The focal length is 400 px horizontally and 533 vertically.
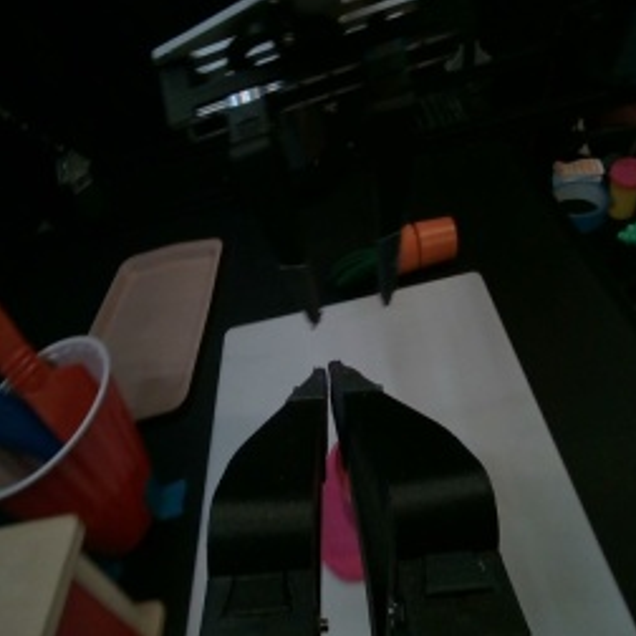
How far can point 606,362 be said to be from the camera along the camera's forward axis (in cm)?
31.8

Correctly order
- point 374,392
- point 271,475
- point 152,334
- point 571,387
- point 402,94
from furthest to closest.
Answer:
point 152,334 → point 571,387 → point 402,94 → point 374,392 → point 271,475

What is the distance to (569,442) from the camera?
287 millimetres

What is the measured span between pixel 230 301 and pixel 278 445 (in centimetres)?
38.8

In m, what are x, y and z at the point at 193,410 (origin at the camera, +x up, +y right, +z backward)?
(-0.066, -0.120, -0.378)

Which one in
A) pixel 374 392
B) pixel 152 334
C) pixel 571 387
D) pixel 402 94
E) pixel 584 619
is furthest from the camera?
pixel 152 334

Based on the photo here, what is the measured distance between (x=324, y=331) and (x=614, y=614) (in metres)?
0.27

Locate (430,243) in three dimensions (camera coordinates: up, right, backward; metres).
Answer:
(0.058, 0.117, -0.409)

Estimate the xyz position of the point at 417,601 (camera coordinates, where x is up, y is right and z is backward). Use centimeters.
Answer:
(-3.6, 1.7, -6.6)

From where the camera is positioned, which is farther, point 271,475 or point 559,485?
point 559,485

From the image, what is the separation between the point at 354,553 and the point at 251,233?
363 millimetres

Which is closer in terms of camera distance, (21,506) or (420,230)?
(21,506)

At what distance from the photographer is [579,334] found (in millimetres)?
339

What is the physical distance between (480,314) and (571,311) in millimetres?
79

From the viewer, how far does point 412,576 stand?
0.226ft

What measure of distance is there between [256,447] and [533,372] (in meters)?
0.31

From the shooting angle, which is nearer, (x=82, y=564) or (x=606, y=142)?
(x=82, y=564)

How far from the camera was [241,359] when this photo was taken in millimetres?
402

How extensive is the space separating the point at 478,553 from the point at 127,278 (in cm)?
54.9

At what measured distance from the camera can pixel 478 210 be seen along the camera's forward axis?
0.47 meters

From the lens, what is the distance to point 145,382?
41.2cm

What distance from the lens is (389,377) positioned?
0.35 meters

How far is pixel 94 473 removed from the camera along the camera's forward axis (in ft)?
0.83
